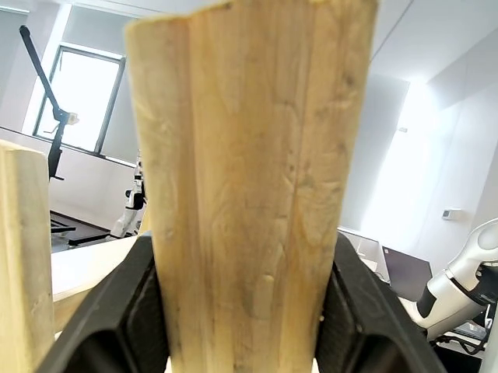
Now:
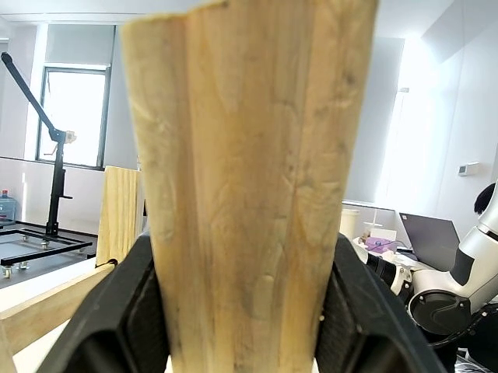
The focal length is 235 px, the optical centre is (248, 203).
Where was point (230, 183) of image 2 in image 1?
moved
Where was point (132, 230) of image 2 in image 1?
hidden
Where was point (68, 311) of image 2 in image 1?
hidden
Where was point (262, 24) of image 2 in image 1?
moved
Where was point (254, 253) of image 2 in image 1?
moved
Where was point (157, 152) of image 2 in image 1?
moved
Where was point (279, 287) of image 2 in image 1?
moved
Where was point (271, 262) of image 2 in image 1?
moved
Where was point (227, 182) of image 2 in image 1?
moved
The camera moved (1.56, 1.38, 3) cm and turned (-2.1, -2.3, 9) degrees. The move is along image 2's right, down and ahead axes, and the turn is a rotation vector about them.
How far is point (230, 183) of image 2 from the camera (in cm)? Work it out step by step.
In image 1: it moved, so can't triangulate
Depth ≈ 5.3 cm
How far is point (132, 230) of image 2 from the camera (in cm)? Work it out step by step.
In image 1: hidden, so can't triangulate
Depth ≈ 18.7 cm
